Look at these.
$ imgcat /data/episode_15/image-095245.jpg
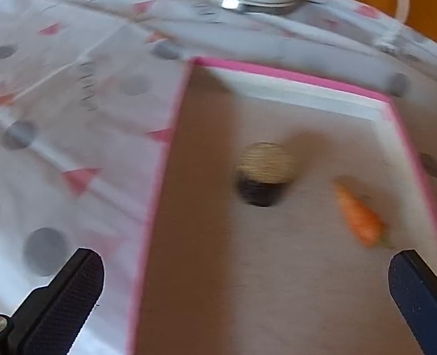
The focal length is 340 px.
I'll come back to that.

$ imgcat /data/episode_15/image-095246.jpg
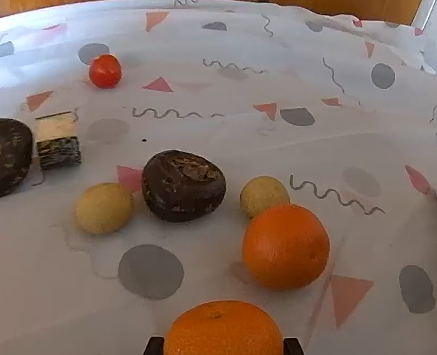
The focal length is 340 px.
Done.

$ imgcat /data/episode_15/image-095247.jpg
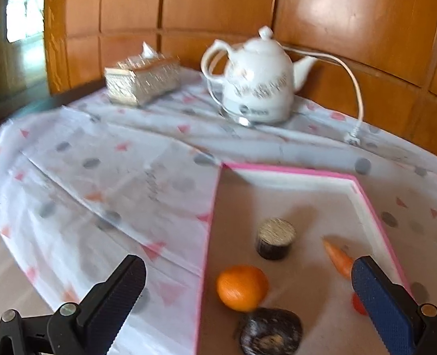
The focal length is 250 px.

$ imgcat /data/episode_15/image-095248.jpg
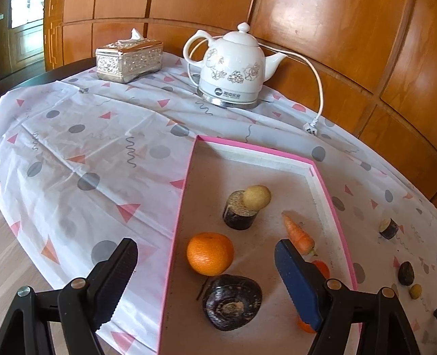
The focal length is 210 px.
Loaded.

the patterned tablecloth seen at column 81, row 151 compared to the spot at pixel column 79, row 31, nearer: patterned tablecloth seen at column 81, row 151
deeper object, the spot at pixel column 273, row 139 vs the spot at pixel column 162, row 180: spot at pixel column 273, row 139
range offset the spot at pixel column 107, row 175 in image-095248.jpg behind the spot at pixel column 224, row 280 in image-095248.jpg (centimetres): 9.1
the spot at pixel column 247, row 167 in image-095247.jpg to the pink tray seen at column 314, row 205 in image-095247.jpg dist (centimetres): 10.0
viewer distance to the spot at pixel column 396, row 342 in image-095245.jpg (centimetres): 17.4
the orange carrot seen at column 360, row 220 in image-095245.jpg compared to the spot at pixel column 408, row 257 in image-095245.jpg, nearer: spot at pixel column 408, row 257 in image-095245.jpg
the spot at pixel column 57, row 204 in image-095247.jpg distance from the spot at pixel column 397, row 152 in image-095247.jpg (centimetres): 62.9
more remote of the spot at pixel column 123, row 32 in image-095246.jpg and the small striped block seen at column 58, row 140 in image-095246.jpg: spot at pixel column 123, row 32 in image-095246.jpg
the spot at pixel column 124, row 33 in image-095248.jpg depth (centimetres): 61.2
